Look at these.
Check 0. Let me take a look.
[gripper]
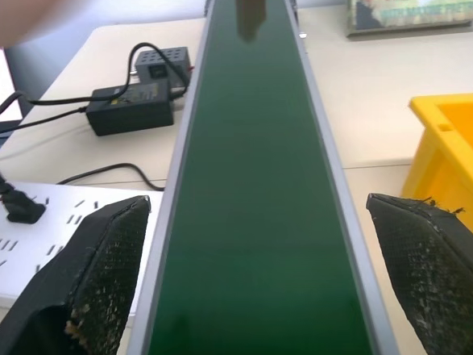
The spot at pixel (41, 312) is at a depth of 5.5 centimetres.
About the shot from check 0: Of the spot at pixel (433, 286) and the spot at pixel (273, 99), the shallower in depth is the spot at pixel (433, 286).
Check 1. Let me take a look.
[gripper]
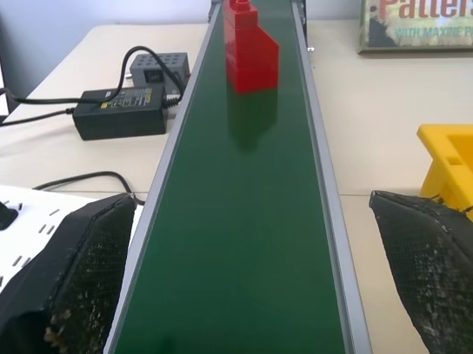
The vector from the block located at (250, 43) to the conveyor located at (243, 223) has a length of 13.6 centimetres.
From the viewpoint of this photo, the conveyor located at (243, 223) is 16.5 centimetres away.
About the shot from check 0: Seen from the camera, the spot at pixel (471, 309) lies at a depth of 6.0 centimetres.
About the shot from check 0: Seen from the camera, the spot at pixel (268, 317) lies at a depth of 12.0 centimetres.
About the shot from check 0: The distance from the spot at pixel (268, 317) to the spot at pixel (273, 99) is 15.7 centimetres.
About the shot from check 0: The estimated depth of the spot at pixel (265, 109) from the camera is 22.3 centimetres.
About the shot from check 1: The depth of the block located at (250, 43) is 23.8 centimetres.
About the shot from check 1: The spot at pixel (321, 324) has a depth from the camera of 12.7 centimetres.
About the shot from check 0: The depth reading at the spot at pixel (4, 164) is 33.5 centimetres.
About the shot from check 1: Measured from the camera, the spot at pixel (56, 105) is 40.0 centimetres away.
